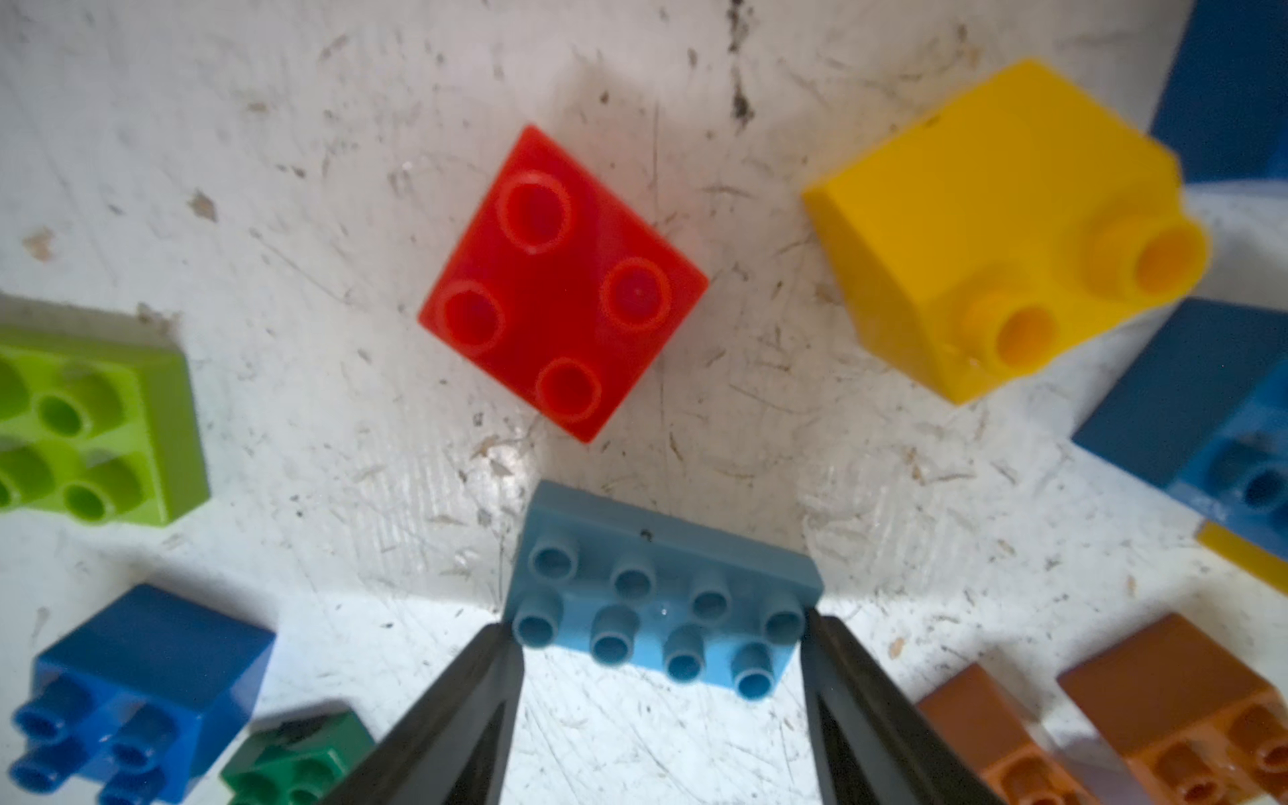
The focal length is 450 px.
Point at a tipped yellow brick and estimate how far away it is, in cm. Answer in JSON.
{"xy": [997, 230], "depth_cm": 5.8}
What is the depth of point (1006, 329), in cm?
6.1
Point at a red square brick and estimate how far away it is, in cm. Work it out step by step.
Pixel: (563, 282)
Edges: (491, 376), (621, 202)
Size in the image = sqrt((621 - 491)^2 + (376 - 202)^2) = 217 px
True size: about 3.0 cm
Distance = focal length * true size / size in the image = 450 * 3.0 / 217 = 6.2 cm
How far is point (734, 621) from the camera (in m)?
0.09
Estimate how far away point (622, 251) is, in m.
0.06
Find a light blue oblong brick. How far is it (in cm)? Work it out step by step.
Pixel: (663, 598)
Edges: (641, 667), (683, 521)
Size in the image = sqrt((683 - 641)^2 + (667 - 521)^2) = 152 px
True size: about 3.2 cm
Distance = focal length * true size / size in the image = 450 * 3.2 / 152 = 9.5 cm
